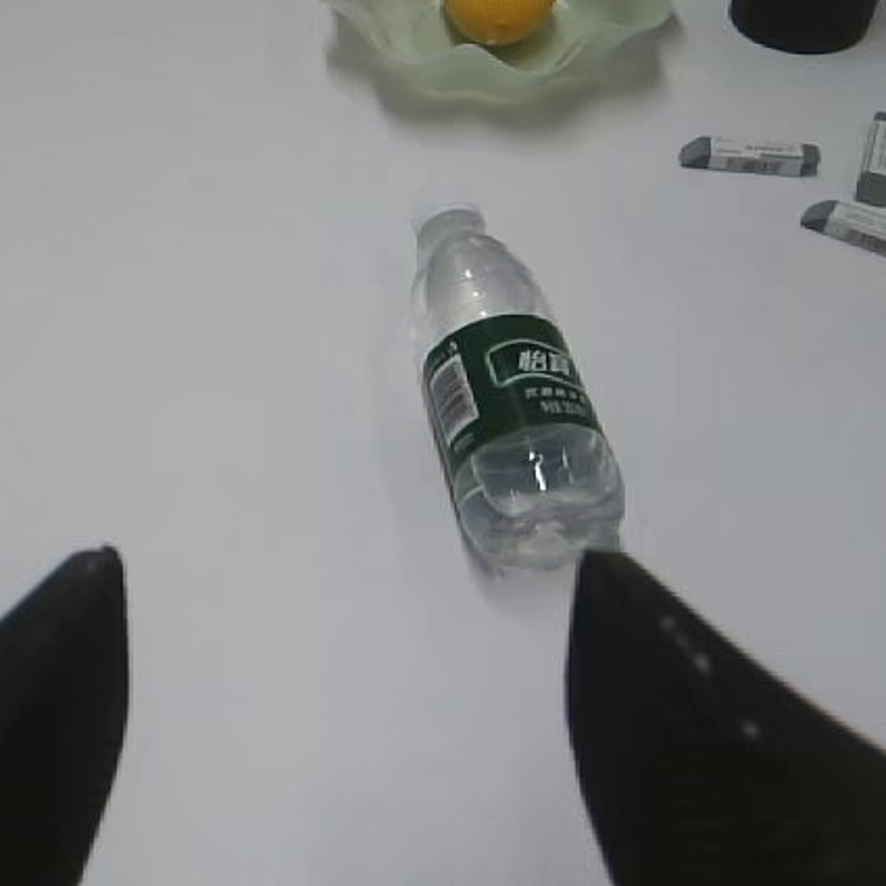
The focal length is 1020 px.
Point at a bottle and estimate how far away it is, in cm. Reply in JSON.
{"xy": [526, 457], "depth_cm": 36.2}
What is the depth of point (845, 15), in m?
0.579
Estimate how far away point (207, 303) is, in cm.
48.6
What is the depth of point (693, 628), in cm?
9.7
